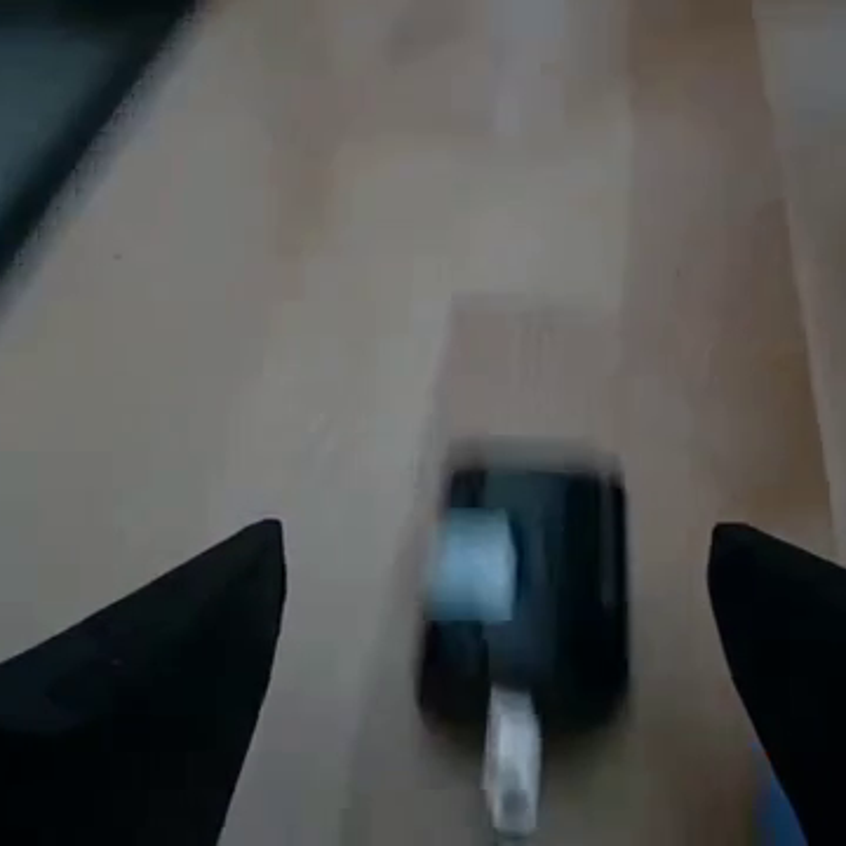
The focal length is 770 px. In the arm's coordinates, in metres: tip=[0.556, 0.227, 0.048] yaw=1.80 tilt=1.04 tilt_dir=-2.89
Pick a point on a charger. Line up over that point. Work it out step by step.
Charger: pixel (529, 616)
Spot straight below the gripper: (489, 615)
Offset right in the image ≈ 0.007 m
Offset up in the image ≈ 0.000 m
Image right, in the arm's axes = (cos(yaw), sin(yaw)) = (cos(1.80), sin(1.80)) = (-0.227, 0.974)
Image up, in the arm's axes = (-sin(yaw), cos(yaw)) = (-0.974, -0.227)
Move = offset right × image right + offset up × image up = 0.007 × (-0.227, 0.974) + 0.000 × (-0.974, -0.227) = (-0.002, 0.007) m
Target = tip + move = (0.556, 0.227) + (-0.002, 0.007) = (0.554, 0.234) m
Length of the move = √((-0.002)² + 0.007²) = 0.007 m
Lined up to begin with (within 0.02 m)? 0.007 < 0.02, so yes
